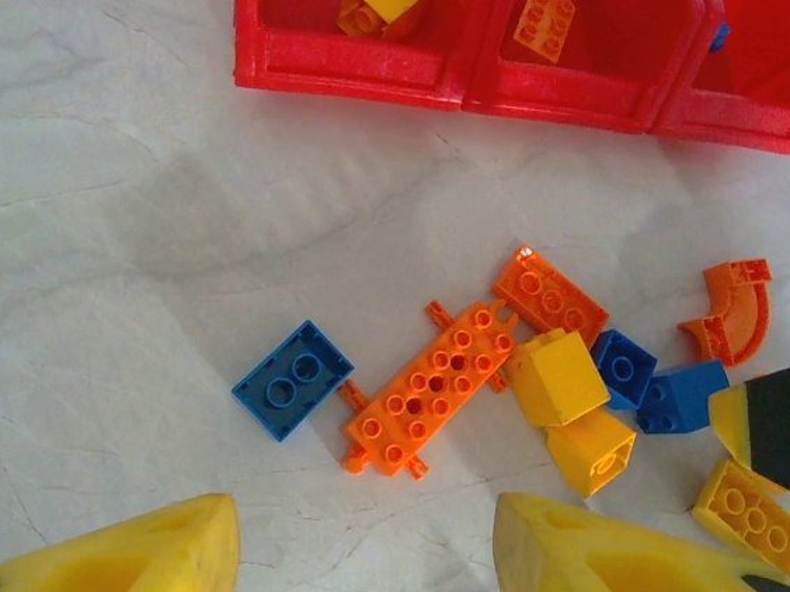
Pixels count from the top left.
> If a tool sweeps the two-stud blue brick @ (675,401) leftward in the camera image, does the two-stud blue brick @ (675,401) get closer to the yellow brick @ (552,371)? Format: JSON
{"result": "yes"}
> Suppose a tracker confused the two and placed the two-stud blue brick @ (675,401) at the yellow brick @ (552,371)'s location. In the image, is its error toward the right or left? Format: JSON
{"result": "left"}
